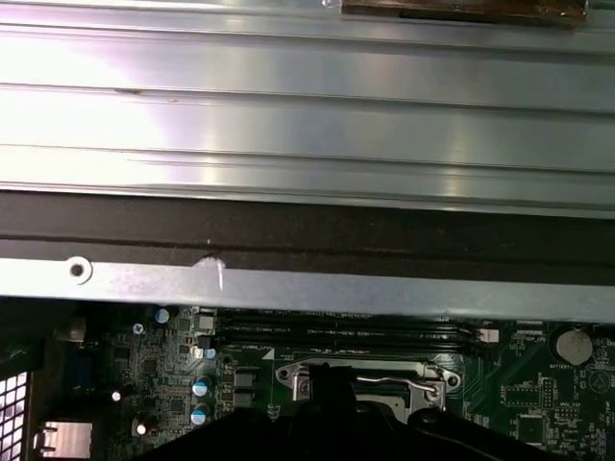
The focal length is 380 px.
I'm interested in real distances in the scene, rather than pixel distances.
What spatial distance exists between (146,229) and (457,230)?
5.4cm

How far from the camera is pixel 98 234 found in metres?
0.065

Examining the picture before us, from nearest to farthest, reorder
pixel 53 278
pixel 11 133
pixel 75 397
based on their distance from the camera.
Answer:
pixel 53 278
pixel 75 397
pixel 11 133

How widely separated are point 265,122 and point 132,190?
0.098 m

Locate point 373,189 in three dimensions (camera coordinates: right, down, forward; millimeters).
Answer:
(43, -30, 250)

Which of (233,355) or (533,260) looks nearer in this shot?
(533,260)

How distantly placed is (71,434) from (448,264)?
0.198m

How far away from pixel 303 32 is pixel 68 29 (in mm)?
151

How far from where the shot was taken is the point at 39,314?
142 millimetres

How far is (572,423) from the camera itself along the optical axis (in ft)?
0.694

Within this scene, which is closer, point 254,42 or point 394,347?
point 394,347

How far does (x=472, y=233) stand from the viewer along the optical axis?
2.61 inches

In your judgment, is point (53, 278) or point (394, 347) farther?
point (394, 347)

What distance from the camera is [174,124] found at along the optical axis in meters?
0.248

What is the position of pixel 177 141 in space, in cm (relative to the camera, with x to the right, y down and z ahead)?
(-8.5, -6.2, 24.8)

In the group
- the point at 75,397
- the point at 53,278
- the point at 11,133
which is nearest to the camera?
the point at 53,278

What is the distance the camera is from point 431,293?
6.6 cm

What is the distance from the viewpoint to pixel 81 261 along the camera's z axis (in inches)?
2.58

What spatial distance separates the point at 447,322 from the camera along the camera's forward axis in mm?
212

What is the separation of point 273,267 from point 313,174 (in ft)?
0.623

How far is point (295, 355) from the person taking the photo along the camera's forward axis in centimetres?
21.1

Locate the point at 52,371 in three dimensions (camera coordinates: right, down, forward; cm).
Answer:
(-12.7, 6.7, 18.6)

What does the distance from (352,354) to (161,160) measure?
0.560 feet
